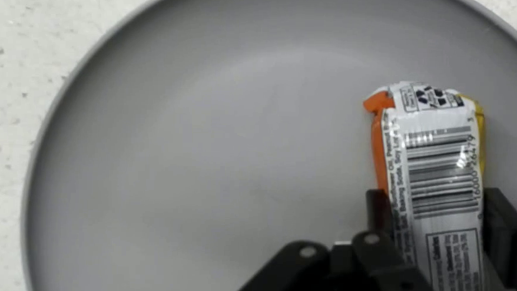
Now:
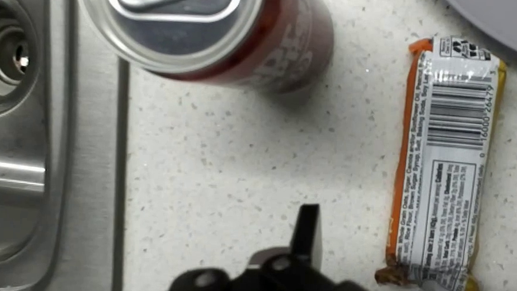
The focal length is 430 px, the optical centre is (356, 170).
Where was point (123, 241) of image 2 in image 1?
out of view
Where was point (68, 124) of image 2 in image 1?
out of view
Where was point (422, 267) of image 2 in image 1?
out of view
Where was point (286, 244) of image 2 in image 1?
out of view
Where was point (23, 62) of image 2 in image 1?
out of view
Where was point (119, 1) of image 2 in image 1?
out of view
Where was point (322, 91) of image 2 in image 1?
out of view
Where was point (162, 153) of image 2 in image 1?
out of view
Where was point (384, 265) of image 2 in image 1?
out of view
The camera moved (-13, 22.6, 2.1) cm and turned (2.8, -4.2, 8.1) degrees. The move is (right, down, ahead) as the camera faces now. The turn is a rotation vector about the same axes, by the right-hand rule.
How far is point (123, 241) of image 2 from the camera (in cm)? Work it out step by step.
Same point in image 1: out of view, so can't triangulate
Depth by eye ≈ 24.1 cm
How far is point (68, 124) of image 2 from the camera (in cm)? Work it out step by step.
Same point in image 1: out of view, so can't triangulate
Depth by eye ≈ 23.4 cm
